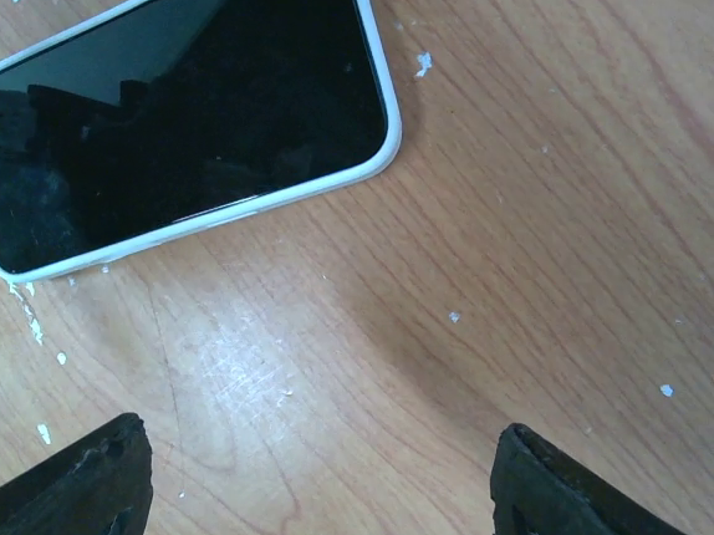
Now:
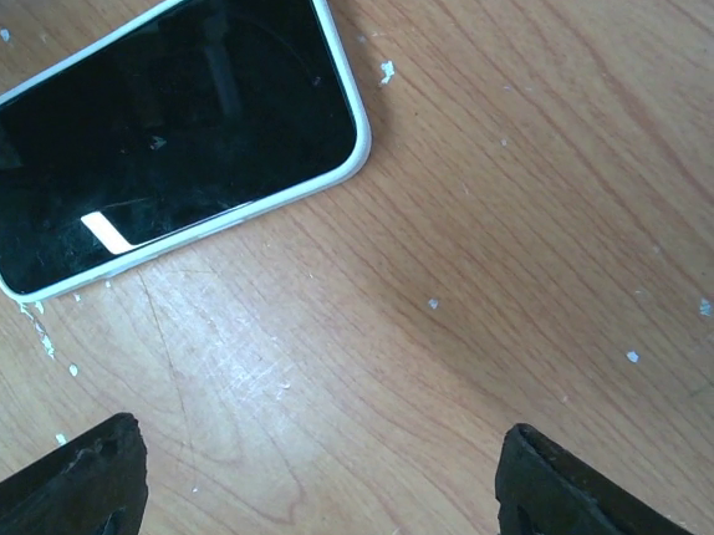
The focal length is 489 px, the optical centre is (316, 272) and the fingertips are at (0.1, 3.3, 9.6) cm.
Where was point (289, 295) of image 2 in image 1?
[299, 296]
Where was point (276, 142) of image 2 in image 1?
[299, 130]
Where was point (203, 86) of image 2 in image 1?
[225, 63]
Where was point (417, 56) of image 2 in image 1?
[458, 50]
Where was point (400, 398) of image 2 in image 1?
[410, 415]
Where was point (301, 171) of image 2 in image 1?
[324, 163]
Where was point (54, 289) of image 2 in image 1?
[47, 270]
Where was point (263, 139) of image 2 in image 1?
[285, 127]
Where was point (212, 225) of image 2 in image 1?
[222, 215]
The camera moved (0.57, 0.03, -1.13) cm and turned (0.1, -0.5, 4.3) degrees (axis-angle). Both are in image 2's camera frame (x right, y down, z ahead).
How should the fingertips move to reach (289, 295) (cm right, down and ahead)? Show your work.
Same point in image 1: (299, 296)
Lens distortion: small
Corrected for the turn = (299, 296) rotated by (-0.1, 0.5, -4.3) degrees = (305, 298)
Parallax in x = 305 - 289 = 16 px
Pixels from centre = 305 - 316 = -11 px
Depth = (focal length · move right - pixels from centre · move ahead) / parallax = (489 · 0.57 - (-11) · (-1.13)) / 16 = (278.73 - 12.43) / 16 = 266.3 / 16 = 16.6 cm
Right of the camera = (x - centre x) · depth / focal length = (289 - 316) · 16.6 / 489 = -0.9 cm
Down from the camera = (y - centre y) · depth / focal length = (295 - 272) · 16.6 / 489 = 0.8 cm
Offset = (right, down, depth) - fingertips = (-0.9, 0.8, 16.6) - (0.1, 3.3, 9.6) = (-1.0, -2.5, 7.0) cm
Between the fingers? no
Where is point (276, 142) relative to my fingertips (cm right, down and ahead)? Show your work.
Same point in image 1: (299, 130)
Lens distortion: small
Corrected for the turn = (299, 130) rotated by (-0.1, 0.5, -4.3) degrees = (293, 132)
Parallax in x = 293 - 276 = 17 px
Pixels from centre = 293 - 316 = -23 px
Depth = (focal length · move right - pixels from centre · move ahead) / parallax = (489 · 0.57 - (-23) · (-1.13)) / 17 = (278.73 - 25.99) / 17 = 252.74 / 17 = 14.9 cm
Right of the camera = (x - centre x) · depth / focal length = (276 - 316) · 14.9 / 489 = -1.2 cm
Down from the camera = (y - centre y) · depth / focal length = (142 - 272) · 14.9 / 489 = -4.0 cm
Offset = (right, down, depth) - fingertips = (-1.2, -4.0, 14.9) - (0.1, 3.3, 9.6) = (-1.3, -7.3, 5.3) cm
Between the fingers? no
